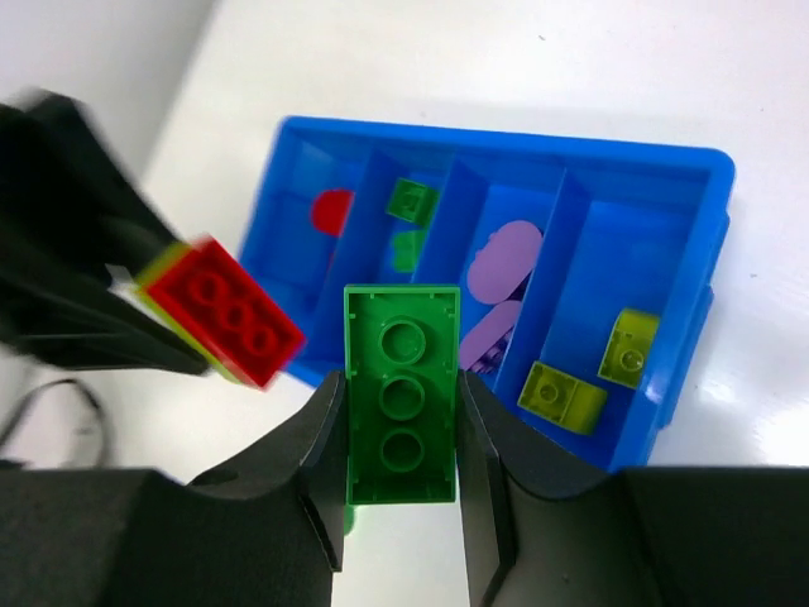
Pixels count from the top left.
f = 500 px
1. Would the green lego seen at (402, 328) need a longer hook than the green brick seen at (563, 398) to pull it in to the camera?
no
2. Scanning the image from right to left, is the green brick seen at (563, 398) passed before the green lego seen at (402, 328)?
yes
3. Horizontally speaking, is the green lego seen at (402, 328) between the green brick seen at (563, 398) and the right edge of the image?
no
